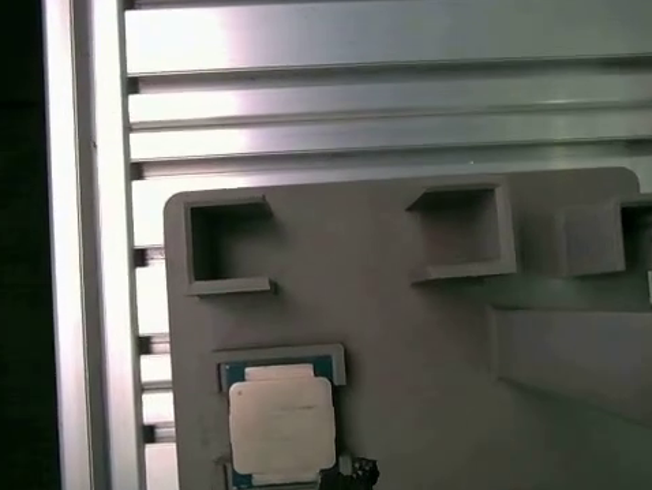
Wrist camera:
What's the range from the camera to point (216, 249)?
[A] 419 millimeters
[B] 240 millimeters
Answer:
[B] 240 millimeters
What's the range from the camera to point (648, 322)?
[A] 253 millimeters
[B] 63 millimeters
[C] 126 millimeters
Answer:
[C] 126 millimeters
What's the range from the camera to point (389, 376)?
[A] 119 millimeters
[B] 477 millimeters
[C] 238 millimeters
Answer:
[C] 238 millimeters
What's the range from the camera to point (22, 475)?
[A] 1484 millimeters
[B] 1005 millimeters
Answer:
[B] 1005 millimeters
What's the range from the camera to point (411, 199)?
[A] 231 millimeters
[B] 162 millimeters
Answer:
[A] 231 millimeters
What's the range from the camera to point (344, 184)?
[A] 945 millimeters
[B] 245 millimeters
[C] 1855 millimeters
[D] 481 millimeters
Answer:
[B] 245 millimeters
